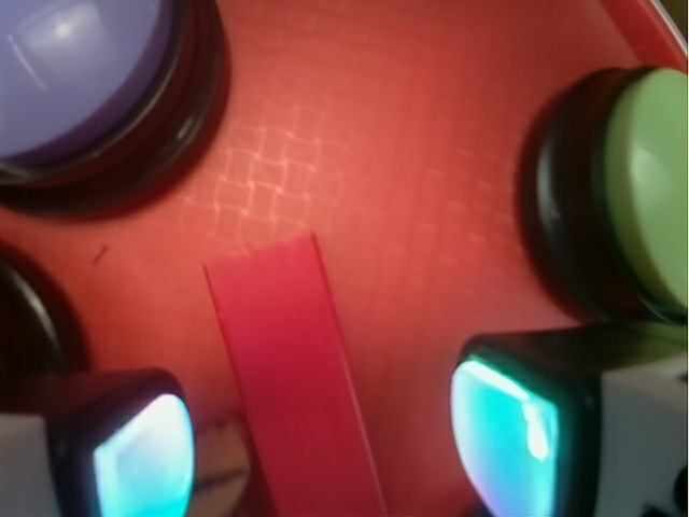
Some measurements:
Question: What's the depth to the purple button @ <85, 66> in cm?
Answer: 6.7 centimetres

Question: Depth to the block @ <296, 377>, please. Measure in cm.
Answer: 8.8 centimetres

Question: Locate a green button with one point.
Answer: <640, 195>

